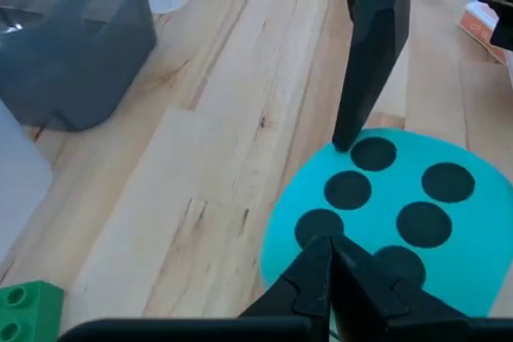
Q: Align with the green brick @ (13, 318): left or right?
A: left
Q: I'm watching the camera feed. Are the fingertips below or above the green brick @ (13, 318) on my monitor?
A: above
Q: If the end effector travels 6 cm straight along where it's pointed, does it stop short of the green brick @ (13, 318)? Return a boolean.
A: false
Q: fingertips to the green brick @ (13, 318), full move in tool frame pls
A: left: 14.5 cm, down: 5.4 cm and forward: 3.0 cm
